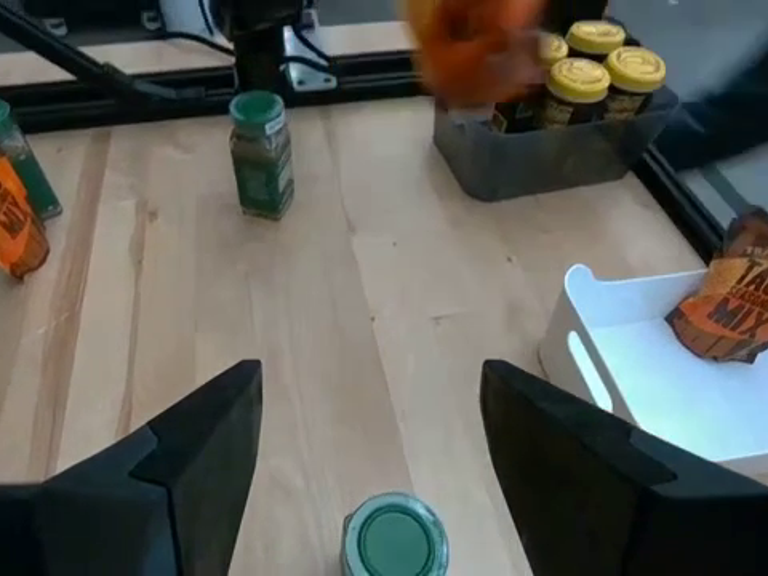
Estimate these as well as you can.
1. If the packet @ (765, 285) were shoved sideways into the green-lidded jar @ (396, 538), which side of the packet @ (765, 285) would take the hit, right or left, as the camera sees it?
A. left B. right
A. left
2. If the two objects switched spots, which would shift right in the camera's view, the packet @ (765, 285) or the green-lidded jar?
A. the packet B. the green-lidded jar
B. the green-lidded jar
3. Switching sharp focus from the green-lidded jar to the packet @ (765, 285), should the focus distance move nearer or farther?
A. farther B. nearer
A. farther
